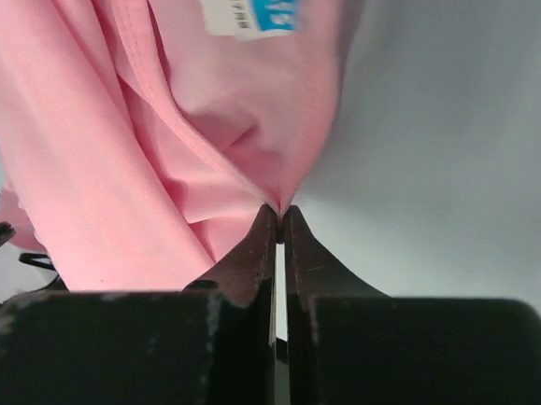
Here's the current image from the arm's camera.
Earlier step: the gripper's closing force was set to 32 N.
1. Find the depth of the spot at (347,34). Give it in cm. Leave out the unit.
11.9
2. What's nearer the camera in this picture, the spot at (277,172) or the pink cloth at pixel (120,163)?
spot at (277,172)
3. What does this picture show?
A dark two-fingered gripper is pinching the edge of a piece of pink fabric above a plain pale grey surface.
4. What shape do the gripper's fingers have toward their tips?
They taper to narrow tips.
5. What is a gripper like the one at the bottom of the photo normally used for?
Grasping and holding objects
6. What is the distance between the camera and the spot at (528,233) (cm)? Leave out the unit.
11.3
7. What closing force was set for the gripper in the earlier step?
32 N
